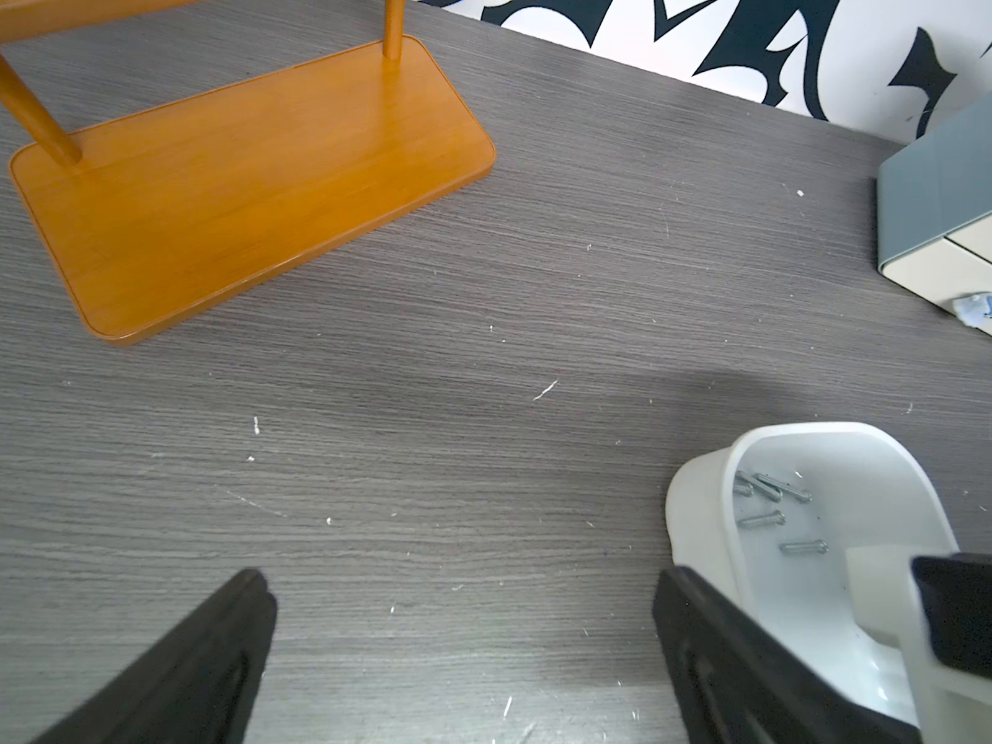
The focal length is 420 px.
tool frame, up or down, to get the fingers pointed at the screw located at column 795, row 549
down
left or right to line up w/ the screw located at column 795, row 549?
right
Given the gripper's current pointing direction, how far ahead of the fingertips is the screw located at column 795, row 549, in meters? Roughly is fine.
roughly 0.14 m
